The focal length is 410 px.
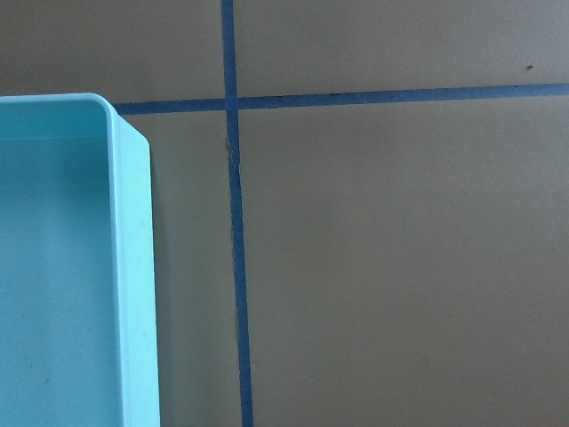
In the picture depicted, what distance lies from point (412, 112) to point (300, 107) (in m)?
0.098

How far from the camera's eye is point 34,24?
13.77 inches

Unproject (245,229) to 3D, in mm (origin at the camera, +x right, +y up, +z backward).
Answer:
(-35, -16, -359)

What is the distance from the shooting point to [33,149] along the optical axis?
0.346 m

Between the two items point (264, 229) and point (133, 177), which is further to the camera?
point (264, 229)

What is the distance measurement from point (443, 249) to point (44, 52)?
15.17 inches

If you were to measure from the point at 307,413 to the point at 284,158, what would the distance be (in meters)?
0.226

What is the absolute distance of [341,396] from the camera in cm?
36.5

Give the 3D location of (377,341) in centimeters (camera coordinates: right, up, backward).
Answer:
(8.1, -11.4, -36.4)

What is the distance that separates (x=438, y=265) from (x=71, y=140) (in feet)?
1.093

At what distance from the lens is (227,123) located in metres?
0.355

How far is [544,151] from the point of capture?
1.182 ft

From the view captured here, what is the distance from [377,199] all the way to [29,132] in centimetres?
29.1

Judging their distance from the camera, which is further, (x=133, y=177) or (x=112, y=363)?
(x=112, y=363)

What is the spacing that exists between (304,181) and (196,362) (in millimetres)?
186

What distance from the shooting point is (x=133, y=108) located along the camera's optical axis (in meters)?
0.353

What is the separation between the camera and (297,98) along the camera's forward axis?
355 mm

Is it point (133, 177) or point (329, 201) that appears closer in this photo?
point (133, 177)

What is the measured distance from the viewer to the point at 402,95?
1.170 ft

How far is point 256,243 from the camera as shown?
1.179 ft

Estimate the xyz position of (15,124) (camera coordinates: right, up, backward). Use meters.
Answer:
(-0.196, 0.064, -0.298)
